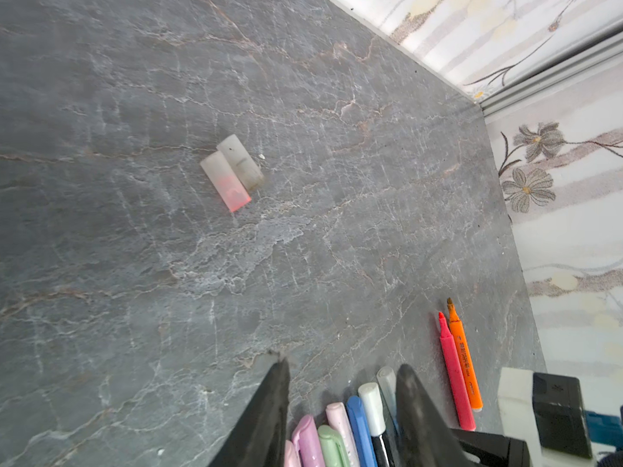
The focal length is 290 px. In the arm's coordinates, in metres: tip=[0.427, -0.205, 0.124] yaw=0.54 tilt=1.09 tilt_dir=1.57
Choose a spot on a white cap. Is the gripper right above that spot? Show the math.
White cap: pixel (370, 391)
Where the gripper would land: (209, 360)
Gap right in the picture ~ 0.121 m
Gap up in the picture ~ -0.025 m
Picture right, in the arm's axes = (cos(yaw), sin(yaw)) = (cos(0.54), sin(0.54)) = (0.858, 0.514)
Picture up, in the arm's axes = (-sin(yaw), cos(yaw)) = (-0.514, 0.858)
Move = gap right * picture right + gap up * picture up = 0.121 * (0.858, 0.514) + (-0.025) * (-0.514, 0.858) = (0.117, 0.041) m
New position = tip + move = (0.427, -0.205) + (0.117, 0.041) = (0.544, -0.164) m
Length of the move = sqrt(0.117**2 + 0.041**2) = 0.124 m
Lined up (within 0.02 m)? 0.124 >= 0.02, so no
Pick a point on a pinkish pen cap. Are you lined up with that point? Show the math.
Pinkish pen cap: pixel (306, 438)
Where the gripper would land: (209, 360)
Gap right in the picture ~ 0.065 m
Gap up in the picture ~ -0.045 m
Picture right, in the arm's axes = (cos(yaw), sin(yaw)) = (cos(0.54), sin(0.54)) = (0.858, 0.514)
Picture up, in the arm's axes = (-sin(yaw), cos(yaw)) = (-0.514, 0.858)
Move = gap right * picture right + gap up * picture up = 0.065 * (0.858, 0.514) + (-0.045) * (-0.514, 0.858) = (0.079, -0.005) m
New position = tip + move = (0.427, -0.205) + (0.079, -0.005) = (0.506, -0.210) m
Length of the move = sqrt(0.079**2 + (-0.005)**2) = 0.079 m
Lined up (within 0.02 m)? 0.079 >= 0.02, so no
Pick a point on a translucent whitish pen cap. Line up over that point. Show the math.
Translucent whitish pen cap: pixel (216, 166)
Where the gripper would land: (209, 360)
Gap right in the picture ~ -0.019 m (measured parallel to the ground, though from here the point appears right of the landing spot)
Gap up in the picture ~ 0.104 m
Picture right, in the arm's axes = (cos(yaw), sin(yaw)) = (cos(0.54), sin(0.54)) = (0.858, 0.514)
Picture up, in the arm's axes = (-sin(yaw), cos(yaw)) = (-0.514, 0.858)
Move = gap right * picture right + gap up * picture up = -0.019 * (0.858, 0.514) + 0.104 * (-0.514, 0.858) = (-0.070, 0.079) m
New position = tip + move = (0.427, -0.205) + (-0.070, 0.079) = (0.357, -0.126) m
Length of the move = sqrt((-0.070)**2 + 0.079**2) = 0.106 m
Already lined up (within 0.02 m)? 0.106 >= 0.02, so no
